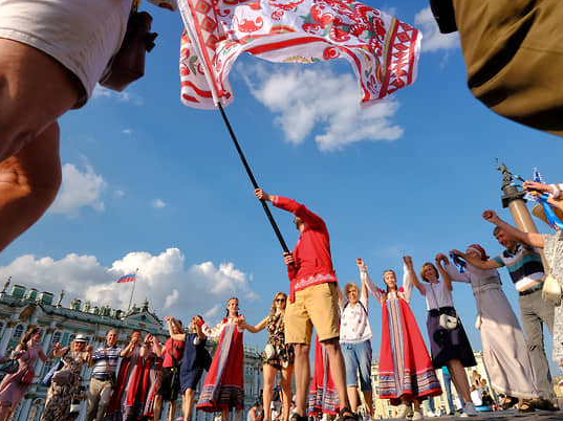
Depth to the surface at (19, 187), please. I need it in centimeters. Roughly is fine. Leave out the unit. 133
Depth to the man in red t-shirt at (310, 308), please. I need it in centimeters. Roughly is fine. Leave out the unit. 310
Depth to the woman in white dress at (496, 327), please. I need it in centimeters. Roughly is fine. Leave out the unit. 410
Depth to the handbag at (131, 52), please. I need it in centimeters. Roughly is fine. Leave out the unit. 140
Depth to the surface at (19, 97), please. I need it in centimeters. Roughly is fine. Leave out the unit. 110
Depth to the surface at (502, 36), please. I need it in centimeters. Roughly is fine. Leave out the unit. 92
